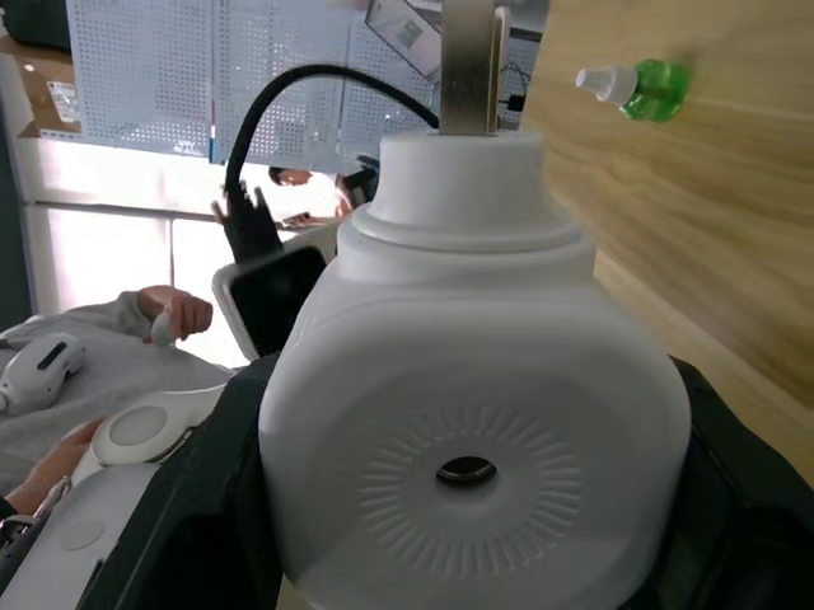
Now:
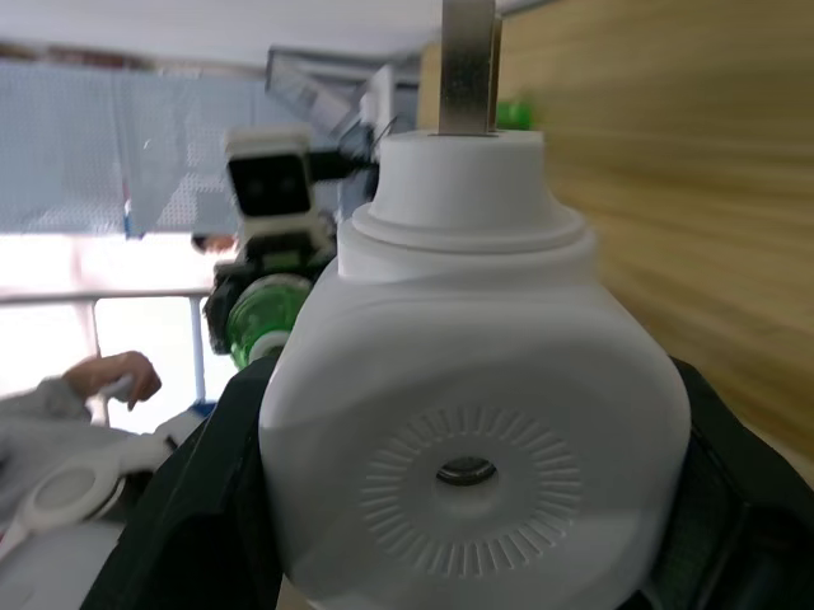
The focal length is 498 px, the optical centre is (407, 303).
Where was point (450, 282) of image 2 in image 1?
moved
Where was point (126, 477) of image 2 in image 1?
[192, 429]
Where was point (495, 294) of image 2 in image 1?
moved
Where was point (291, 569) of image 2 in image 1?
on the gripper
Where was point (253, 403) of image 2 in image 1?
on the gripper
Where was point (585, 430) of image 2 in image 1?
on the gripper
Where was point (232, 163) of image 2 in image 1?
moved
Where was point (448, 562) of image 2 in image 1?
moved
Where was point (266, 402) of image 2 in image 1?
on the gripper
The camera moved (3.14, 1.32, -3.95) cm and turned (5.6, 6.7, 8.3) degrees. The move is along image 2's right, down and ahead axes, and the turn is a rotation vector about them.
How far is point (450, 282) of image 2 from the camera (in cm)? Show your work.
Same point in image 1: it moved, so can't triangulate
Estimated depth ≈ 6.3 cm
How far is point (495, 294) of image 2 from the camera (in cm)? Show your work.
Same point in image 1: it moved, so can't triangulate
Estimated depth ≈ 6.3 cm
